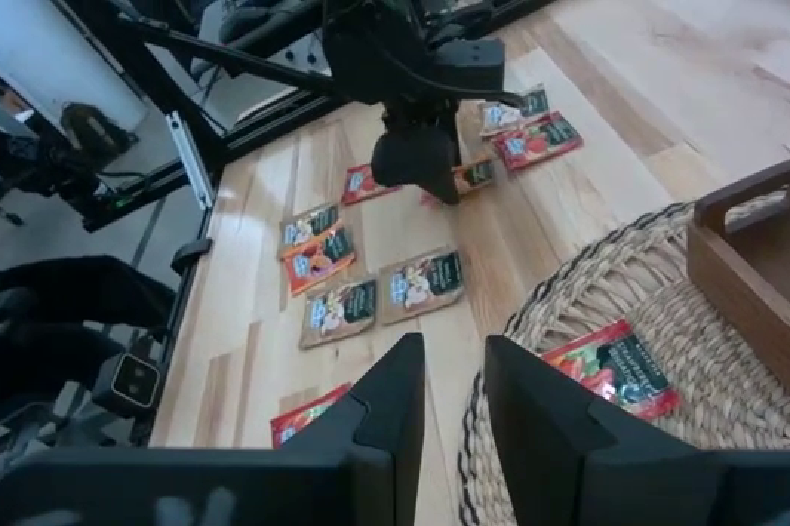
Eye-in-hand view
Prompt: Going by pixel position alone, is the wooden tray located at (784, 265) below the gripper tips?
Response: No.

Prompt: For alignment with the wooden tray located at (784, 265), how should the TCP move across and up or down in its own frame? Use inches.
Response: 8 inches to the right, then 2 inches down.

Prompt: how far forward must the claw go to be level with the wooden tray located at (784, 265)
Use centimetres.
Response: Roughly 17 centimetres.

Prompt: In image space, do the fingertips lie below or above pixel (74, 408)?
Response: Above.

